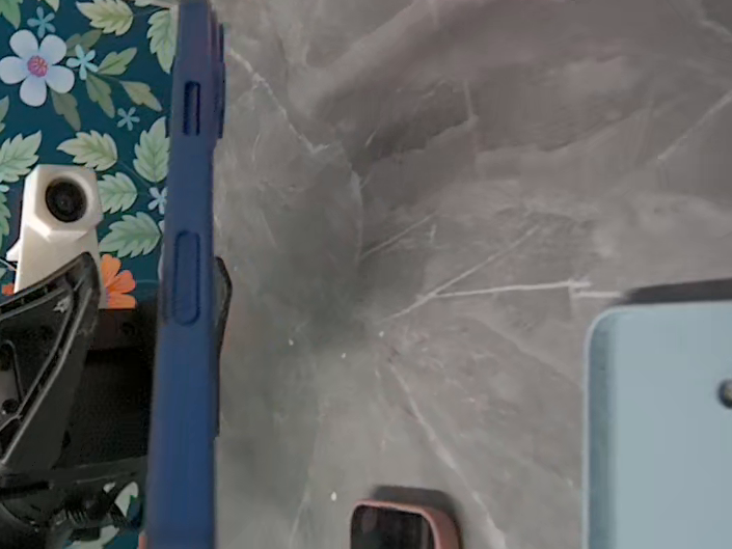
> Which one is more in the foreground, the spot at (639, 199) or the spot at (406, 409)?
the spot at (639, 199)
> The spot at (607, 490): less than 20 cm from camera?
no
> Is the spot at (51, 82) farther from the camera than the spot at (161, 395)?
yes
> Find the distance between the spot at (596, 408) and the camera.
27.6 cm
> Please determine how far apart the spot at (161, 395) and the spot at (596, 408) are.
21.6 cm
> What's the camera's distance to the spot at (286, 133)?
52.5 cm
